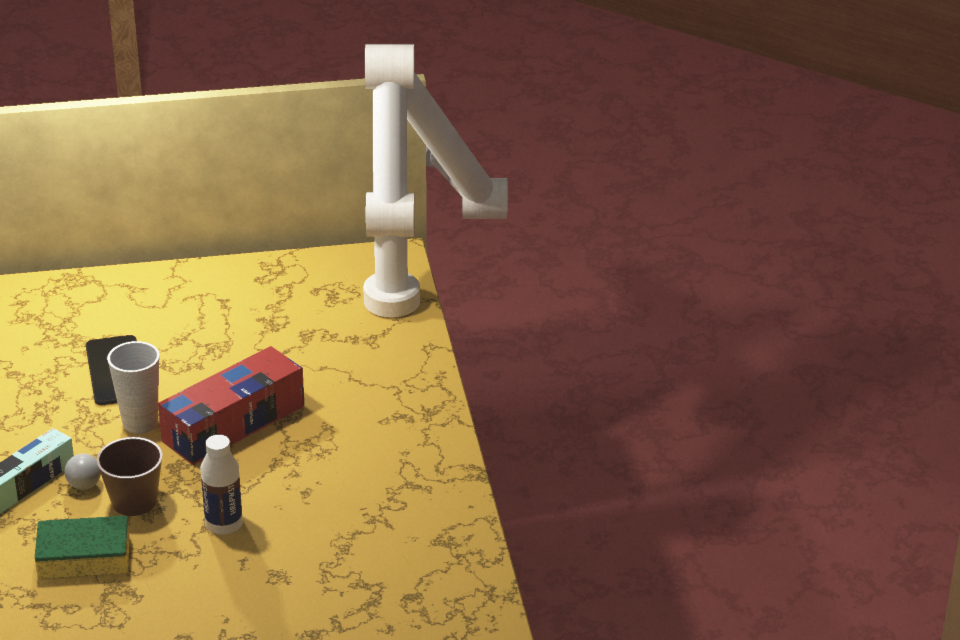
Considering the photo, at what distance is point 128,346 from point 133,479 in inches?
9.69

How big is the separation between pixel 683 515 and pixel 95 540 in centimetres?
138.1

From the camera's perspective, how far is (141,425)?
307.7 centimetres

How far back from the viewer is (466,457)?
3048 millimetres

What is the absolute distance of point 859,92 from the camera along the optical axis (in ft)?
16.964

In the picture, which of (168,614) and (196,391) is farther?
(196,391)

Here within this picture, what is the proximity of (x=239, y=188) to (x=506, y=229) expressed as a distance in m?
1.338

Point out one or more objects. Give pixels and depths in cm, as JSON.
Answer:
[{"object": "ball", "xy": [82, 471], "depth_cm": 295.6}, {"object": "cup", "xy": [136, 384], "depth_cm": 302.7}]

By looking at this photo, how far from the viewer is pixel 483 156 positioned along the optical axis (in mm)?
4926

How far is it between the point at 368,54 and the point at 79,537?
817 mm

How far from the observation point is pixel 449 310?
444.3cm

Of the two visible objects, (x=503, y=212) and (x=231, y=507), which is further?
(x=503, y=212)

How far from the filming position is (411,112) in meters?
3.263

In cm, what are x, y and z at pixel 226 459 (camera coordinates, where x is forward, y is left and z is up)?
(285.9, 32.5, -17.9)

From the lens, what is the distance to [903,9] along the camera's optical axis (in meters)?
5.039

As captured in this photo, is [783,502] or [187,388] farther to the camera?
[783,502]

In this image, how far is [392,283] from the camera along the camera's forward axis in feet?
10.816

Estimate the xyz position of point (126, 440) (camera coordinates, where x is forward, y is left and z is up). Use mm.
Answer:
(2956, 469, -160)
